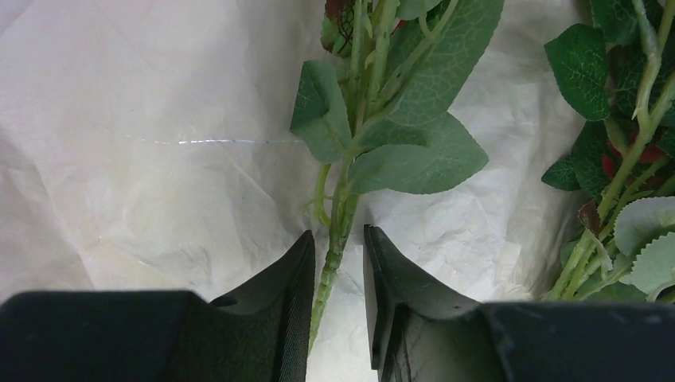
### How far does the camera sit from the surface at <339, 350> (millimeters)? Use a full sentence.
Relative to the camera, the surface at <339, 350> sits at a depth of 178 mm.

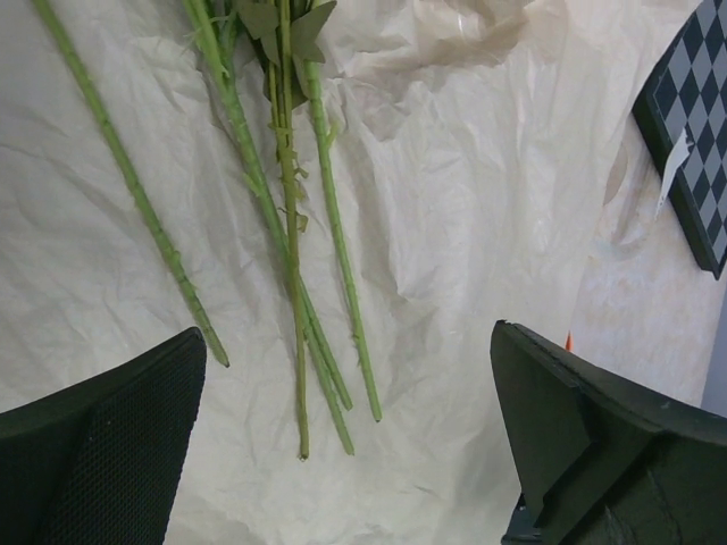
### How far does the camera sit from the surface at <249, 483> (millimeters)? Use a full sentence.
Relative to the camera, the surface at <249, 483> sits at a depth of 267 mm.

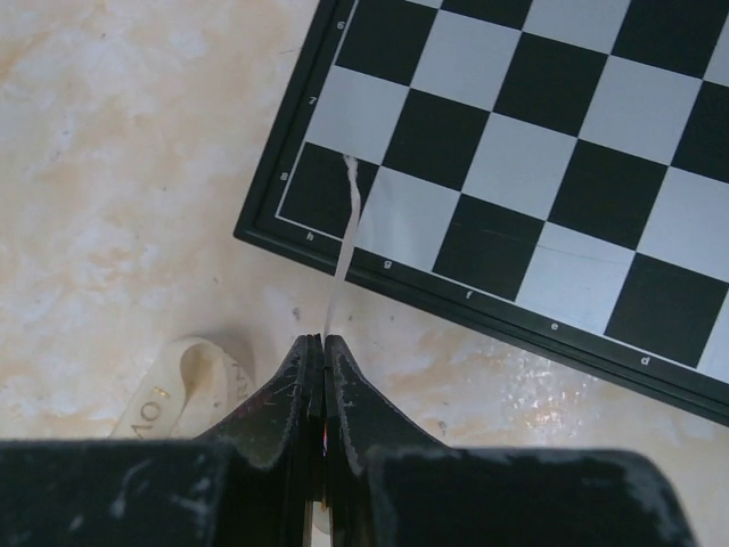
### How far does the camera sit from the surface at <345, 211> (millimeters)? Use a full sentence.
Relative to the camera, the surface at <345, 211> sits at a depth of 212 mm.

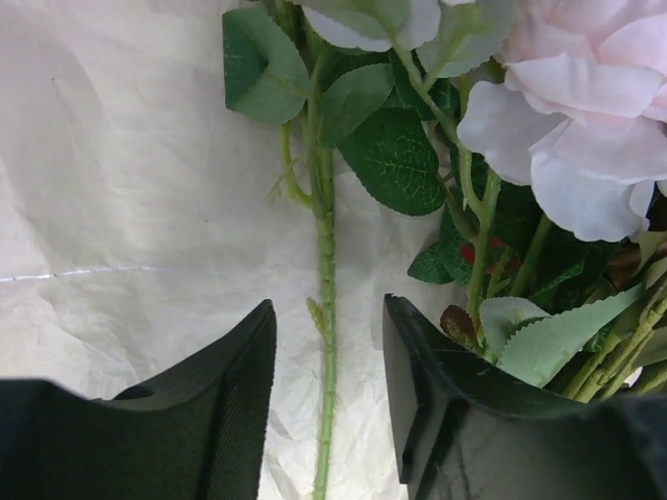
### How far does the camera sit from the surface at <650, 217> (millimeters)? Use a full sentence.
Relative to the camera, the surface at <650, 217> sits at a depth of 110 mm.

